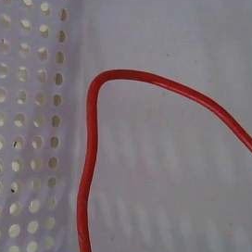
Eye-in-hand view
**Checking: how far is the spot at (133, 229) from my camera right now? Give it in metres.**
0.237 meters

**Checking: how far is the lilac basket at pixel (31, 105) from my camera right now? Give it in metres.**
0.236 meters

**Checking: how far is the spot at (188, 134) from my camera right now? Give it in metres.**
0.217 meters

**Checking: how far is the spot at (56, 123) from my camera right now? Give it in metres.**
0.257 meters

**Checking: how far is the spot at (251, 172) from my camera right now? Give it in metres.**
0.196 meters

